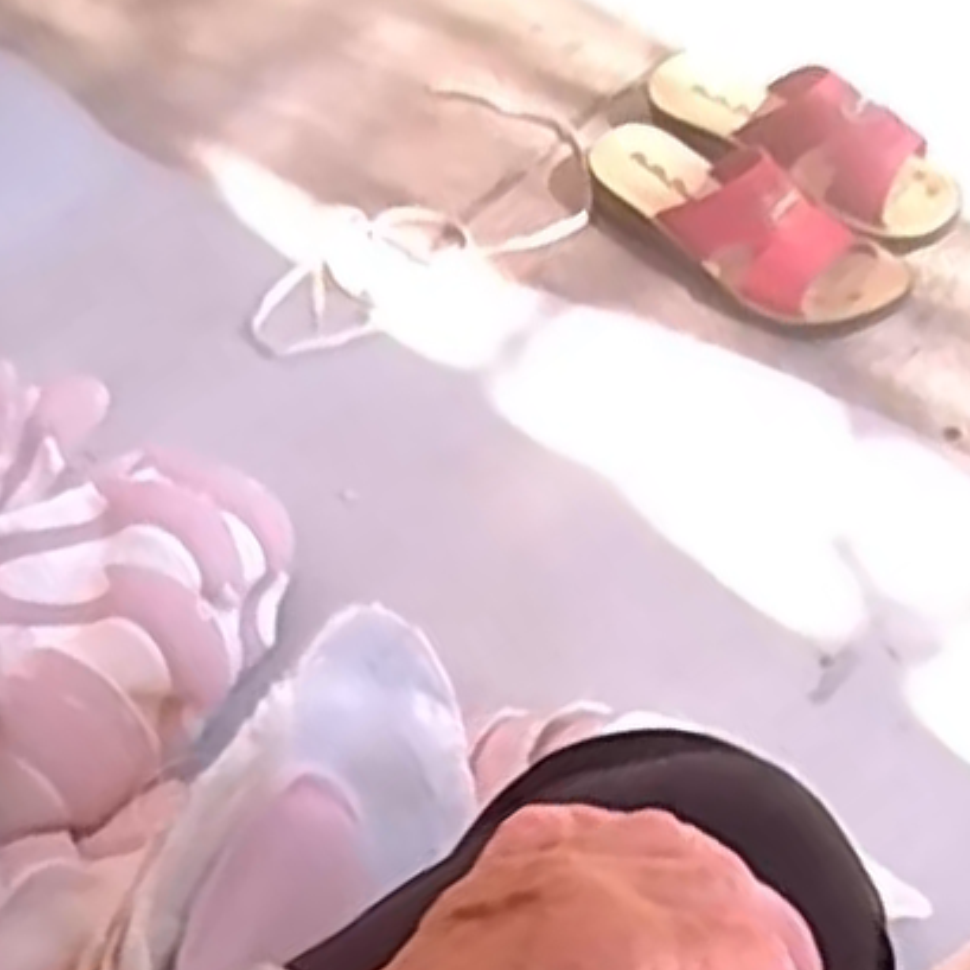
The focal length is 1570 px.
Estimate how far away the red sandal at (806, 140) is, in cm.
102.9
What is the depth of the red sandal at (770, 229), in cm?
98.6
